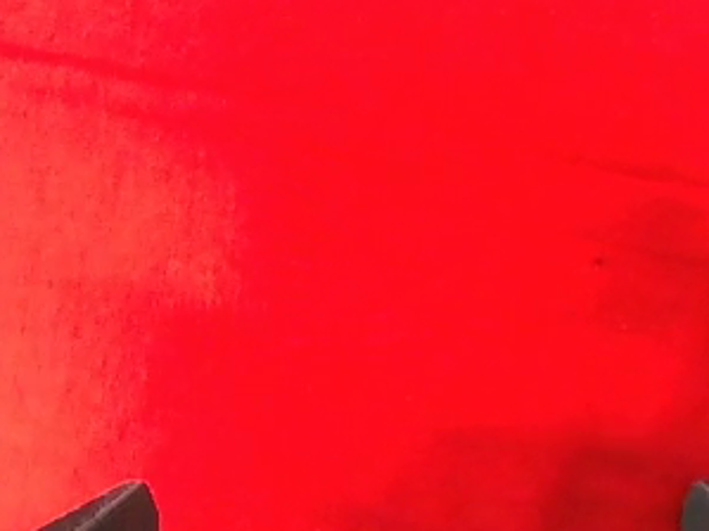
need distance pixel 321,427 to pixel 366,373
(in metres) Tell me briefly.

Approximately 0.013 meters.

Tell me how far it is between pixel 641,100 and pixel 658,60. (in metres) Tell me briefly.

That's roughly 0.006 meters.

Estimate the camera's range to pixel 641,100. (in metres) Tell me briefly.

I'd estimate 0.142 meters.

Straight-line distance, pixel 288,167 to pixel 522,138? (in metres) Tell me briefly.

Roughly 0.040 meters in a straight line.

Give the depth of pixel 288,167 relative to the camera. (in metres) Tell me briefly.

0.163 meters or so.

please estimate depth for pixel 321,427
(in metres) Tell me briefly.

Estimated at 0.164 meters.

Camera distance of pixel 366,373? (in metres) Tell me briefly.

Depth: 0.160 meters.

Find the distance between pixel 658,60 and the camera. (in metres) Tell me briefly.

Pixel 658,60 sits about 0.141 meters away.

